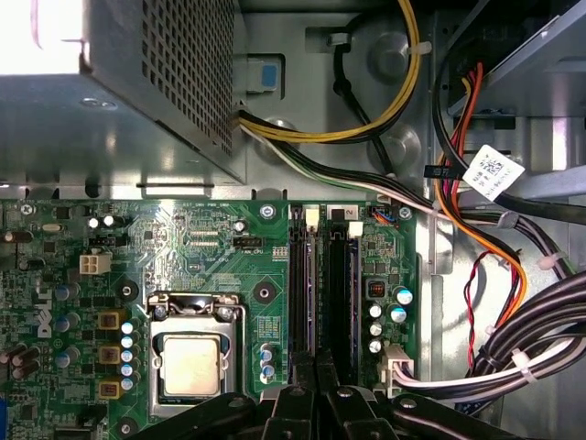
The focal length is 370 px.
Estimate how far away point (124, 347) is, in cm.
19.2
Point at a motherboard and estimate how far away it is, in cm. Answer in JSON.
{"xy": [145, 309], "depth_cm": 19.3}
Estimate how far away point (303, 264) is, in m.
0.189
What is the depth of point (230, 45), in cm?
16.0
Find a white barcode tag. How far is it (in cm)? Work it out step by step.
Position in the image: (491, 173)
Edges: (472, 160), (509, 185)
Apparent span = sqrt((509 - 472)^2 + (185 - 160)^2) = 45 px
True span: about 1.3 cm
Depth = focal length * true span / apparent span = 370 * 1.3 / 45 = 10.7 cm
